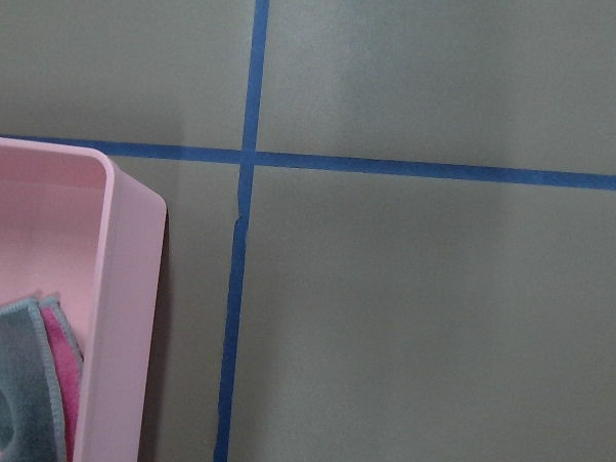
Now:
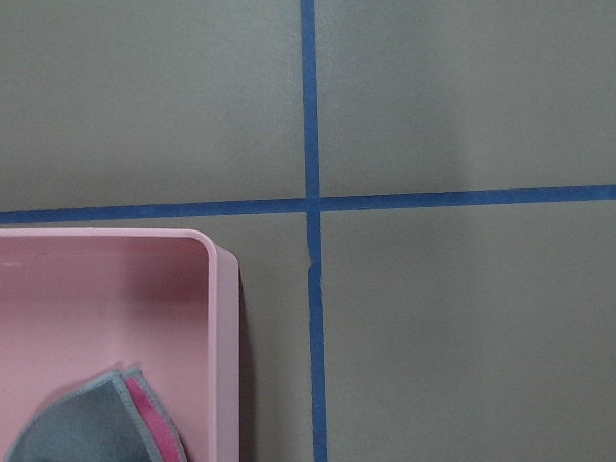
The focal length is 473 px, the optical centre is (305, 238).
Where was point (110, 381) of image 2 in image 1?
[26, 307]
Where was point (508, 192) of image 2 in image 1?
[443, 166]
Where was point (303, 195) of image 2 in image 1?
[239, 146]
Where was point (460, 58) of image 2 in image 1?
[413, 28]
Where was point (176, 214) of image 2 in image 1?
[113, 152]
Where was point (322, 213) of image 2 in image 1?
[256, 167]
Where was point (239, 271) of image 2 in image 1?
[167, 215]
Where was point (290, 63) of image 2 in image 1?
[243, 14]
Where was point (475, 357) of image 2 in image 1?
[390, 327]
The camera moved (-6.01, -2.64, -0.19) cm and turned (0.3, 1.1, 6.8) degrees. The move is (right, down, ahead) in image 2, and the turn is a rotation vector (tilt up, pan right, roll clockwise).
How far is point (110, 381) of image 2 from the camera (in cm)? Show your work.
Same point in image 1: (26, 307)
Lens distortion: small
Corrected for the turn = (26, 307) rotated by (-0.3, -1.1, -6.8) degrees = (24, 344)
Shift in x = 24 - 110 = -86 px
Pixels from centre = 24 - 305 = -281 px
Depth = (focal length * move right - pixels from centre * move ahead) / shift = (473 * (-6.01) - (-281) * (-0.19)) / (-86) = (-2842.73 - 53.39) / (-86) = -2896.12 / (-86) = 33.7 cm
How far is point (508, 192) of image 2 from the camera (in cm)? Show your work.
Same point in image 1: (443, 166)
Lens distortion: small
Corrected for the turn = (443, 166) rotated by (-0.3, -1.1, -6.8) degrees = (424, 154)
Shift in x = 424 - 508 = -84 px
Pixels from centre = 424 - 305 = 119 px
Depth = (focal length * move right - pixels from centre * move ahead) / shift = (473 * (-6.01) - 119 * (-0.19)) / (-84) = (-2842.73 - (-22.61)) / (-84) = -2820.12 / (-84) = 33.6 cm
